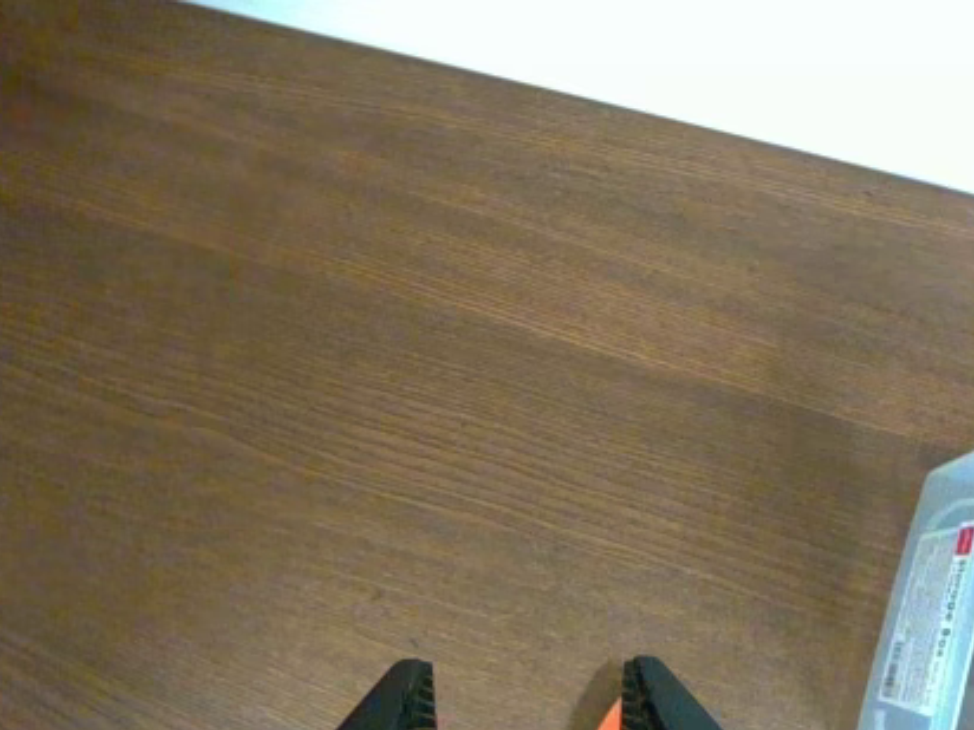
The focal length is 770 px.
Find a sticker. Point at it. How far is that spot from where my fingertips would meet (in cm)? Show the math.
Where the fingertips would meet: pixel (527, 698), depth ≈ 9.5 cm
Sticker: pixel (944, 551), depth ≈ 33.8 cm
Forward = object depth - fingertip depth = 33.8 - 9.5 = 24.3 cm
Right of the fingertips ≈ 18.2 cm
Down from the fingertips ≈ 2.2 cm
Distance = √(forward² + right² + down²) = √(24.3² + 18.2² + 2.2²) = 30.4 cm
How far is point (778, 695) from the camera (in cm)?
37.7
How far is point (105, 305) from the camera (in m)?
0.426
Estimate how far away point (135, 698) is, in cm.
38.1
